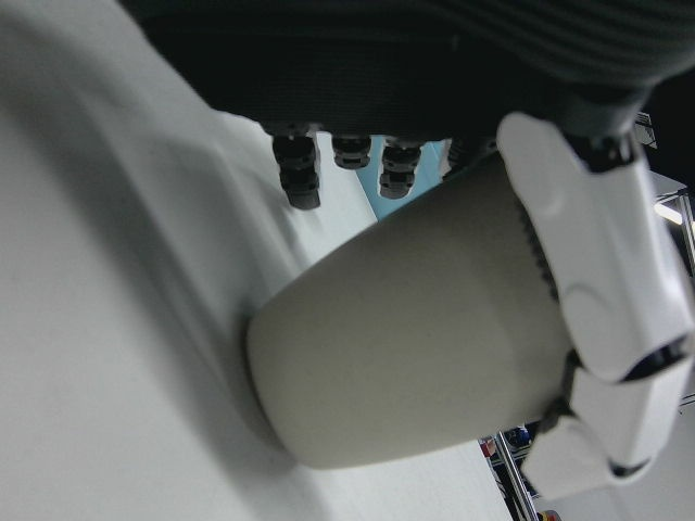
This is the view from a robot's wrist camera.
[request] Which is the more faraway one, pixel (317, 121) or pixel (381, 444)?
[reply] Pixel (381, 444)
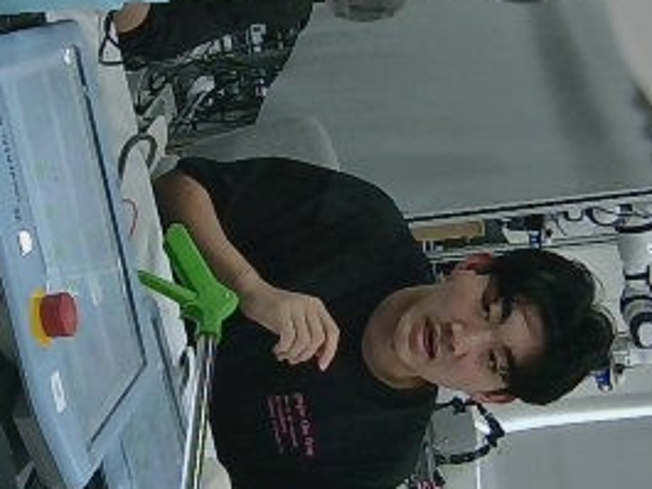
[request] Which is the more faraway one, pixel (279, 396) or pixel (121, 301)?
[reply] Pixel (279, 396)
